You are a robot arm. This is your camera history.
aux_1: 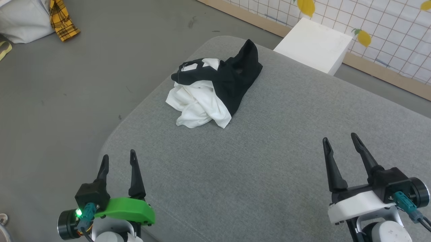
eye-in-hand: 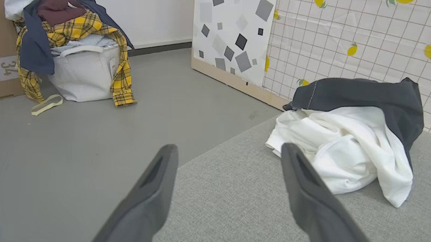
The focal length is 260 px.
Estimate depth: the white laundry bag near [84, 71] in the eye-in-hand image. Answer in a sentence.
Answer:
The white laundry bag near [84, 71] in the eye-in-hand image sits about 1.128 m away.
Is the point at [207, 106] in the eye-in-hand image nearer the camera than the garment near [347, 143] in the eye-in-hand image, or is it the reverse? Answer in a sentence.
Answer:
The garment near [347, 143] in the eye-in-hand image is closer.
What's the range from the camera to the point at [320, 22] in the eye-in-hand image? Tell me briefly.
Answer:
Close to 1.004 m.
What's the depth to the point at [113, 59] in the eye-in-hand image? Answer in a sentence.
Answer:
It's about 1.176 m away.
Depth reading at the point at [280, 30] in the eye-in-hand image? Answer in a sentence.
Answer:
The camera is 1.135 m from the point at [280, 30] in the eye-in-hand image.
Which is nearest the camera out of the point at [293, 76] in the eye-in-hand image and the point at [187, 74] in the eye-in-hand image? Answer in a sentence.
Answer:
The nearer one is the point at [293, 76] in the eye-in-hand image.
